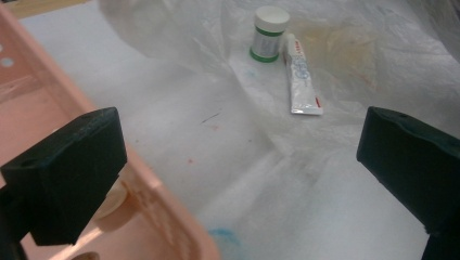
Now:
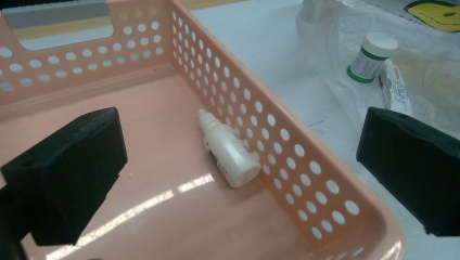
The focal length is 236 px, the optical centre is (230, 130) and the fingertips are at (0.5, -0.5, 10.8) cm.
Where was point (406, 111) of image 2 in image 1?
[306, 87]
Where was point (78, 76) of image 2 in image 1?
out of view
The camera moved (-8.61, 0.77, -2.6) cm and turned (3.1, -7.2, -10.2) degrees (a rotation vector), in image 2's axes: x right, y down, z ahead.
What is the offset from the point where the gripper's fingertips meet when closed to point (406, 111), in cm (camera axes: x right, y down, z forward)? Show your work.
In image 1: (306, 87)
Lens distortion: small
Without the rotation = (306, 87) rotated by (-3.1, 7.2, 10.2) degrees = (345, 116)
Parallax in x = 345 - 406 = -61 px
Pixels from centre = 345 - 230 = 115 px
Depth = (focal length × move right - pixels from centre × move ahead) / parallax = (236 × (-8.61) - 115 × (-2.6)) / (-61) = (-2031.96 - (-299)) / (-61) = -1732.96 / (-61) = 28.4 cm
Right of the camera ≈ 21.4 cm
Down from the camera ≈ -2.4 cm
Offset = (right, down, depth) - fingertips = (21.4, -2.4, 28.4) - (0.5, -0.5, 10.8) = (20.9, -1.9, 17.6) cm
Would closing now pinch that exact spot? no
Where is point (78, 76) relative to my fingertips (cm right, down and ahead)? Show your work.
In image 1: out of view, so can't triangulate
Depth by eye ≈ 24.9 cm
Right of the camera ≈ -16.2 cm
Down from the camera ≈ -5.8 cm
Offset = (right, down, depth) - fingertips = (-16.2, -5.8, 24.9) - (0.5, -0.5, 10.8) = (-16.7, -5.3, 14.1) cm
Would closing now pinch that exact spot? no
